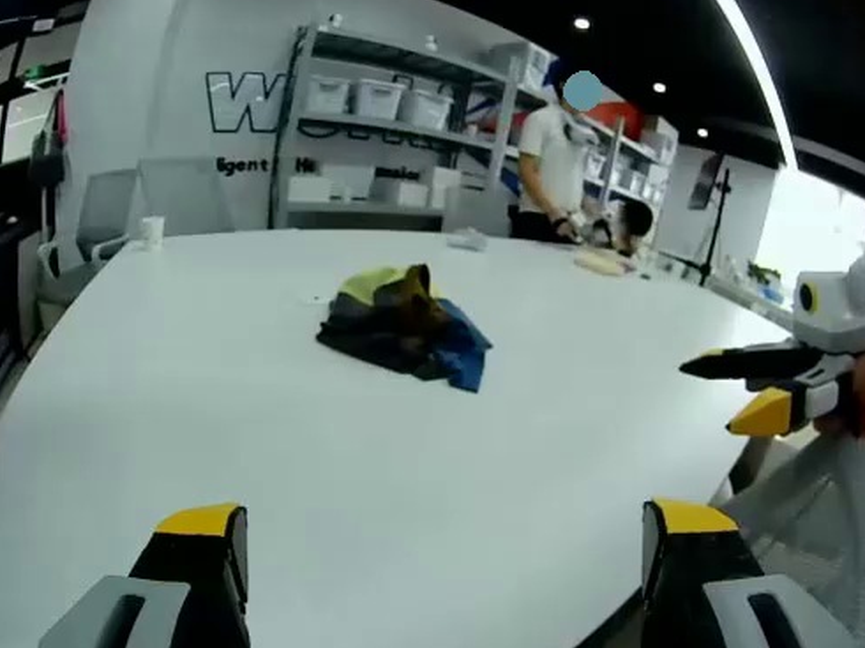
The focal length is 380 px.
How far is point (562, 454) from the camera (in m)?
0.357
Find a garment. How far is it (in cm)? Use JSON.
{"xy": [389, 320], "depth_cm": 46.2}
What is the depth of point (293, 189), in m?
1.927
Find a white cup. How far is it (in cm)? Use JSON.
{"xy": [154, 223], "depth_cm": 68.1}
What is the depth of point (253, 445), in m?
0.286
